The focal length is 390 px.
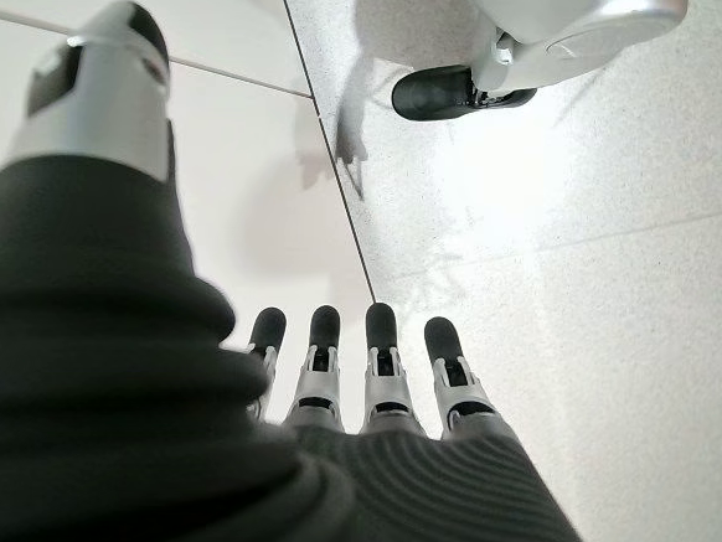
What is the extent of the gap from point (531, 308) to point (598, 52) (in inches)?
15.25

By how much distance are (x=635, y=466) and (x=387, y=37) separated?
0.739 metres

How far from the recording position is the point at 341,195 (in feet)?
1.819

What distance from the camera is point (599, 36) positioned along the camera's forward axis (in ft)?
0.907

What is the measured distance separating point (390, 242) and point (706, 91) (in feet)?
1.427

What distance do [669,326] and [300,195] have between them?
1.856ft

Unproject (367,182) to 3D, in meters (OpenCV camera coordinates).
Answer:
(0.010, -0.133, 0.579)

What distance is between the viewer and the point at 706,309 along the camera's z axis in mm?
596

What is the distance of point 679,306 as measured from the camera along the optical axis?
59.9cm

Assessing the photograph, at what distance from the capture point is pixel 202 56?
0.253 meters

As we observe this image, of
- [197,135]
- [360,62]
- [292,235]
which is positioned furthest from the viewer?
[360,62]

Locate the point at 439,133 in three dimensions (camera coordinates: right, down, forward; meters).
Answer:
(0.112, -0.197, 0.554)

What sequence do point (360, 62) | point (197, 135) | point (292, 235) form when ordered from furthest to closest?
point (360, 62) > point (292, 235) > point (197, 135)

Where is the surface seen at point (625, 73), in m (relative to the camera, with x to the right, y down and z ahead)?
(0.335, -0.253, 0.515)

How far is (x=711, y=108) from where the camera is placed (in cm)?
51.8

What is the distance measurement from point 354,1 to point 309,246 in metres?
0.351

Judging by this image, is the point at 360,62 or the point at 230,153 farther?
the point at 360,62

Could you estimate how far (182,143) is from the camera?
0.216 metres

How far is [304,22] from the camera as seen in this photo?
1.674ft

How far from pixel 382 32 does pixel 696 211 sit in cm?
48.1

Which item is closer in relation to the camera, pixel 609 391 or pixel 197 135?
pixel 197 135

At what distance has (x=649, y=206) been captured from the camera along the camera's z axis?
0.562 meters

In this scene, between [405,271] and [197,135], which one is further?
[405,271]
